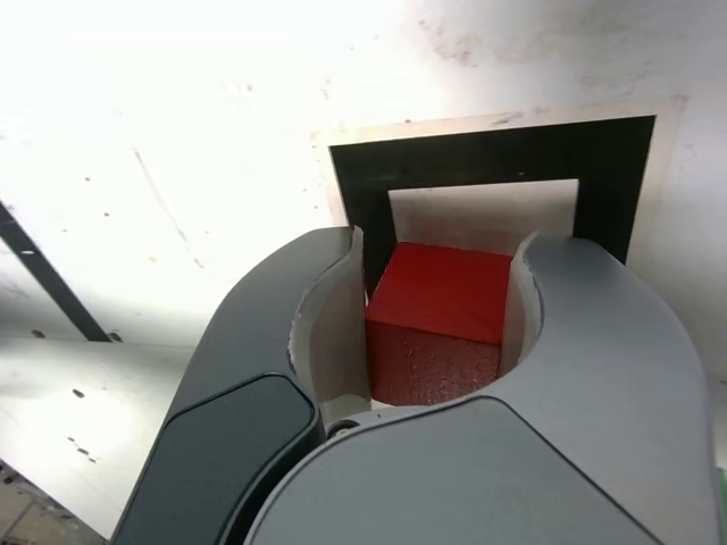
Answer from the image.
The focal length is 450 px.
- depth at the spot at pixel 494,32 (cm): 11.8
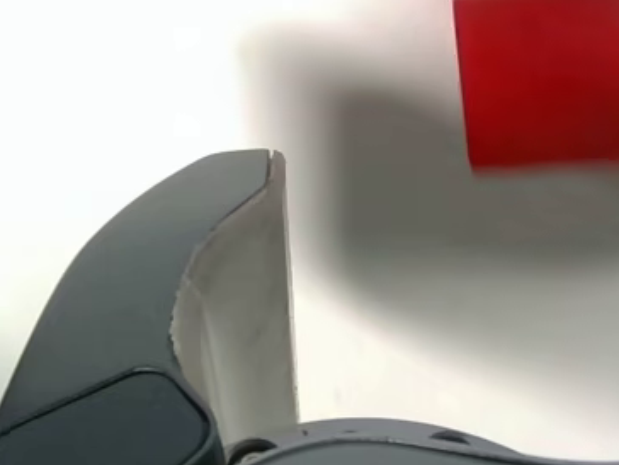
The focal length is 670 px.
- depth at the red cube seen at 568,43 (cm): 12.8
